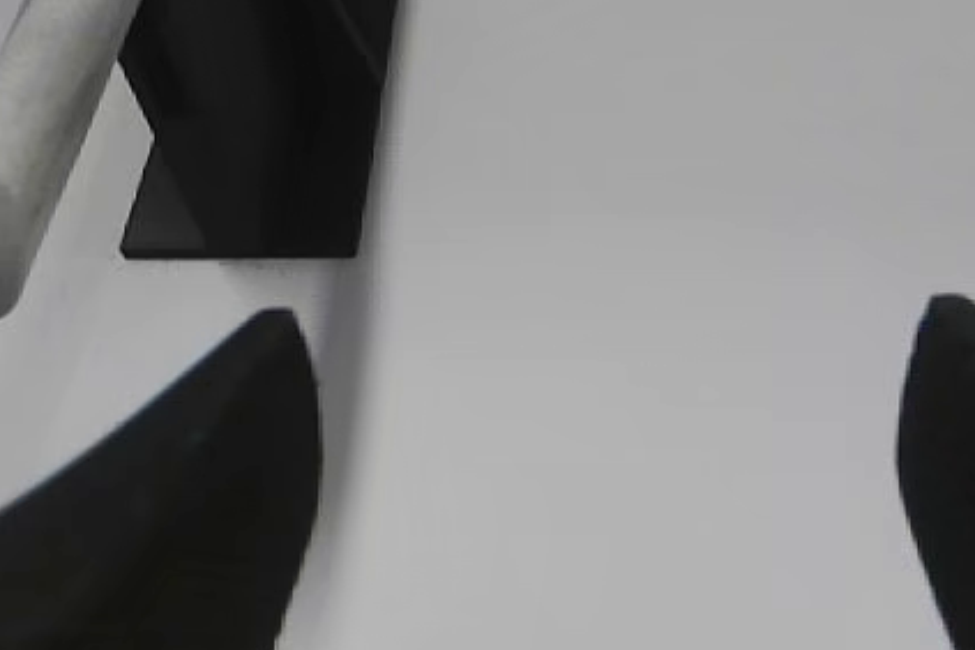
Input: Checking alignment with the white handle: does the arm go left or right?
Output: left
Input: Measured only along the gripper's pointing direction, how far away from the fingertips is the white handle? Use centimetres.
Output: 10.7cm
